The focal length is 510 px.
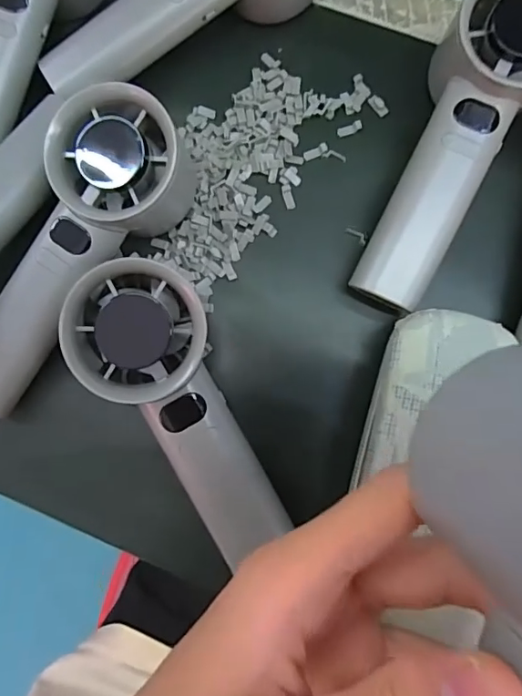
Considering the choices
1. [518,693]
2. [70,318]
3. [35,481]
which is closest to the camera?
[518,693]

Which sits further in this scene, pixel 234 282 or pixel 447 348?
pixel 234 282

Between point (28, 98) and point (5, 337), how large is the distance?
0.124m

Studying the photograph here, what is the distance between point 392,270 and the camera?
24.1 centimetres

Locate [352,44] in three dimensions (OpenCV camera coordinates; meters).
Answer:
(0.050, -0.168, 0.277)

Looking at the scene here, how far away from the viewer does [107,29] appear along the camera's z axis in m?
0.240

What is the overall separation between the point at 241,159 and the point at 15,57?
12.4 centimetres

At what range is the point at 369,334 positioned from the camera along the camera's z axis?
0.840ft

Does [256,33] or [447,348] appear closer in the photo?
[447,348]

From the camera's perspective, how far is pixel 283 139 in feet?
0.870

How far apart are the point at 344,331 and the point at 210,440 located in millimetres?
88

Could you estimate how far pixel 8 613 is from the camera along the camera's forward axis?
117.4cm

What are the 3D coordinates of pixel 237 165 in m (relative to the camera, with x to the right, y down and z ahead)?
(-0.013, -0.096, 0.262)

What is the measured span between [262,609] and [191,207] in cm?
19.0

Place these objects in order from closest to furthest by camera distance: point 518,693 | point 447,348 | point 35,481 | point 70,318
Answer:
point 518,693
point 70,318
point 447,348
point 35,481

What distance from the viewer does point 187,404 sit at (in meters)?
0.216

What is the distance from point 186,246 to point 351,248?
0.085m

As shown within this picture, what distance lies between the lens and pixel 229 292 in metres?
0.260

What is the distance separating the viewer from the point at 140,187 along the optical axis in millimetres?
215

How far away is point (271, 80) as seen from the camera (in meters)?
0.268

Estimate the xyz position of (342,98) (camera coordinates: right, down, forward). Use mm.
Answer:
(43, -134, 269)

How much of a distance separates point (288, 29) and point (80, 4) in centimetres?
11.3
